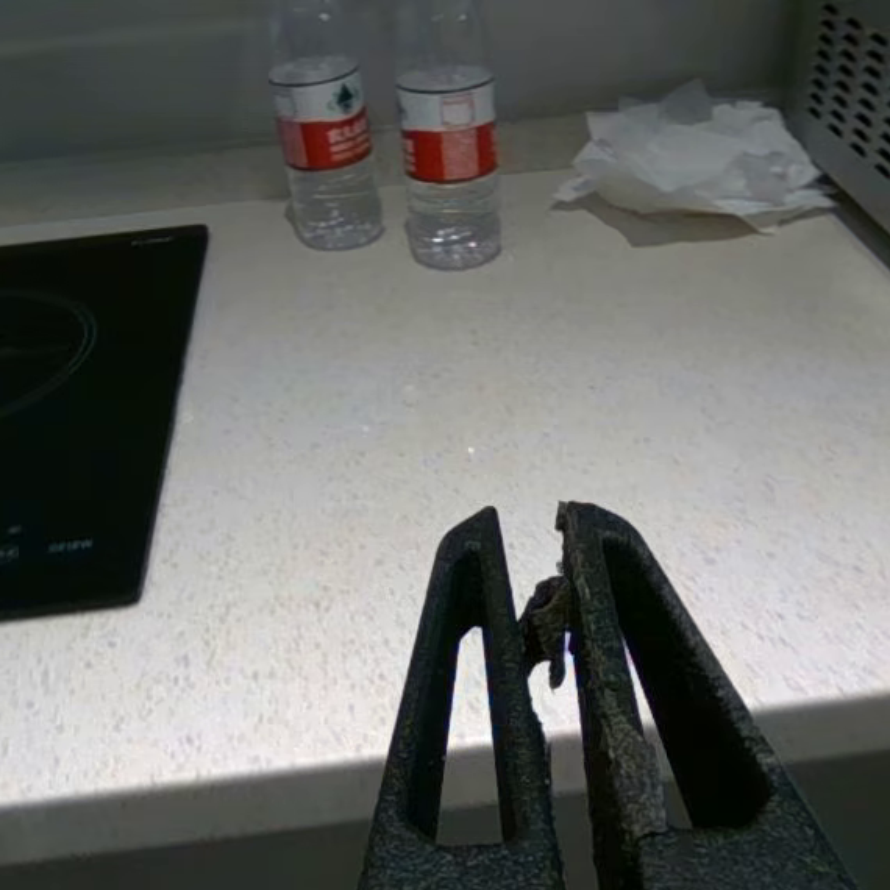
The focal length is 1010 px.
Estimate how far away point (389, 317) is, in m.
0.653
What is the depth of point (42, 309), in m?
0.676
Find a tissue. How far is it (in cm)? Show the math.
Location: (687, 153)
Endpoints: (590, 135), (817, 170)
Size in the image = √((817 − 590)² + (170 − 135)²) = 230 px
Actual size ≈ 17.1 cm
Distance from the camera = focal length × actual size / size in the image = 1010 × 17.1 / 230 = 75.1 cm
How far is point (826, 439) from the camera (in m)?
0.525
